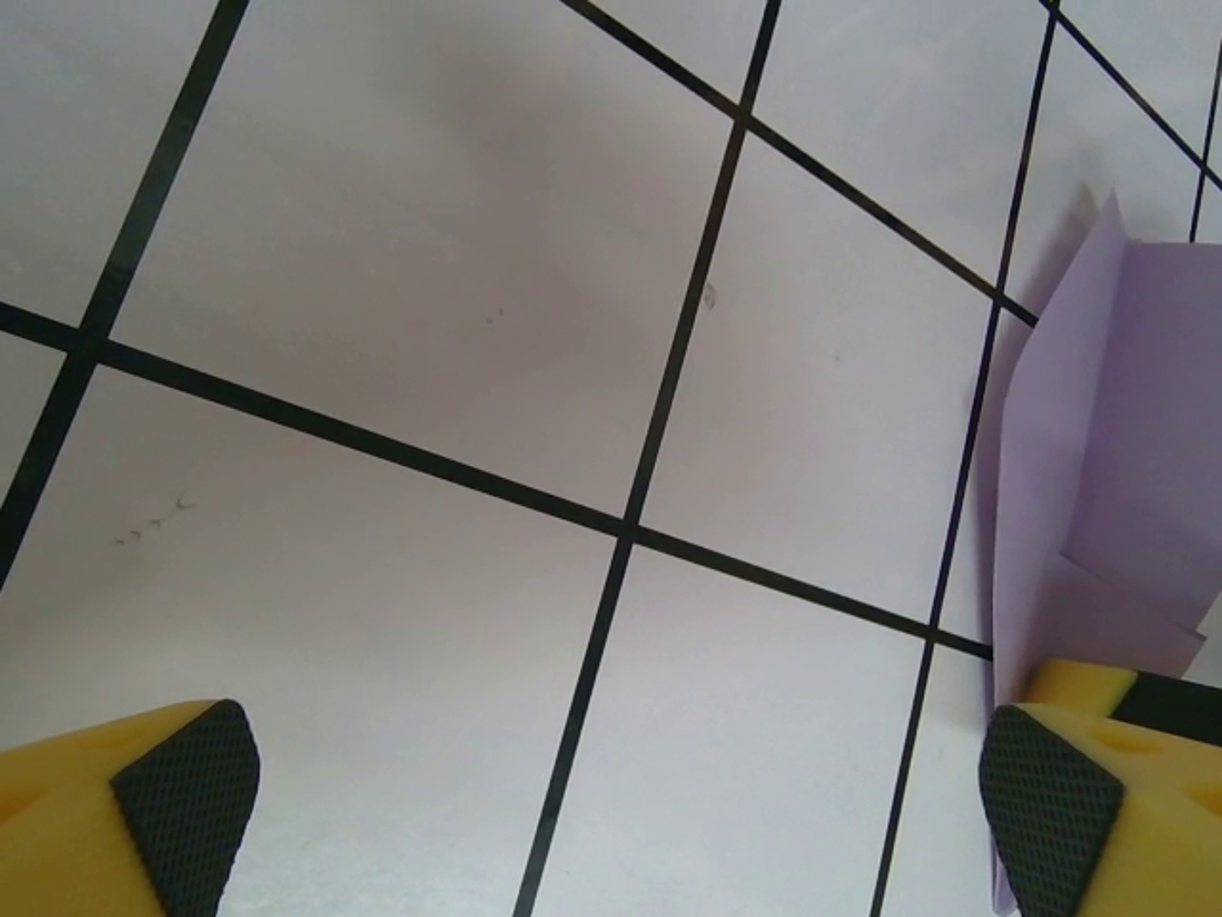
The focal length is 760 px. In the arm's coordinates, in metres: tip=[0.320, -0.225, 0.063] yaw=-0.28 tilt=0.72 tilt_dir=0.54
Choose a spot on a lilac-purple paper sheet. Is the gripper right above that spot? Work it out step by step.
Lilac-purple paper sheet: at (1110, 488)
Where the gripper would land: (466, 657)
Offset right in the picture: about 0.213 m
Offset up in the picture: about 0.032 m
Picture right, in the arm's axes = (cos(yaw), sin(yaw)) = (cos(-0.28), sin(-0.28)) = (0.961, -0.276)
Picture up, in the arm's axes = (-sin(yaw), cos(yaw)) = (0.276, 0.961)
Move = offset right * picture right + offset up * picture up = 0.213 * (0.961, -0.276) + 0.032 * (0.276, 0.961) = (0.214, -0.028) m
Goal = tip + move = (0.320, -0.225) + (0.214, -0.028) = (0.534, -0.253) m
Length of the move = sqrt(0.214^2 + (-0.028)^2) = 0.216 m
Lined up (within 0.02 m)? 0.216 >= 0.02, so no
